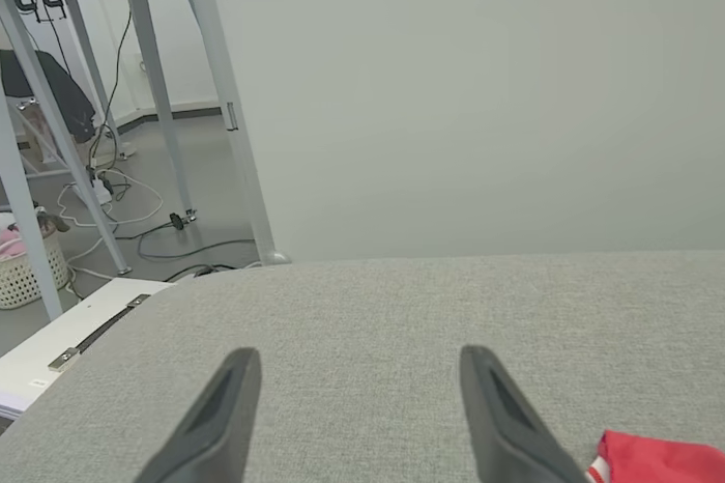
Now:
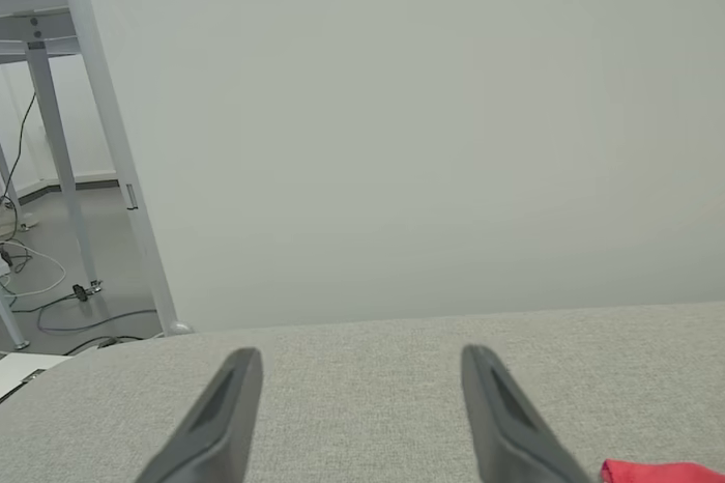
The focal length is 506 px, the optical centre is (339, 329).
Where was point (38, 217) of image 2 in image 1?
[136, 146]
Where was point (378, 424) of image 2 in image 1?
[525, 375]
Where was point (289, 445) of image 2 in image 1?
[419, 392]
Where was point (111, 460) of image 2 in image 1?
hidden
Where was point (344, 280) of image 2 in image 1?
[458, 210]
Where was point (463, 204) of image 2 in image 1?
[610, 122]
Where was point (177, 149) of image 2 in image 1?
[282, 60]
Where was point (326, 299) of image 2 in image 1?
[436, 231]
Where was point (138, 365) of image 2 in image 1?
[245, 294]
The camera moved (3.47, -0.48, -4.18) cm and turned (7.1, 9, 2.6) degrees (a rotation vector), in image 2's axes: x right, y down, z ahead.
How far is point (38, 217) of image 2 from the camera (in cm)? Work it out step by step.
Match in image 1: (136, 146)
Lens distortion: small
Corrected for the turn = (136, 146) rotated by (-7.1, -9, -2.6) degrees = (39, 214)
Disparity in y = 214 - 217 = -3 px, too small to triangulate
Depth ≈ 254.3 cm
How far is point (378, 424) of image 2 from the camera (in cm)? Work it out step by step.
Match in image 1: (525, 375)
Lens distortion: small
Corrected for the turn = (525, 375) rotated by (-7.1, -9, -2.6) degrees = (445, 429)
Disparity in x = 445 - 378 = 67 px
Pixels from centre = 445 - 339 = 106 px
Depth = (focal length * move right - pixels from centre * move ahead) / disparity = (506 * 3.47 - 106 * (-4.18)) / 67 = (1755.82 - (-443.08)) / 67 = 2198.9 / 67 = 32.8 cm
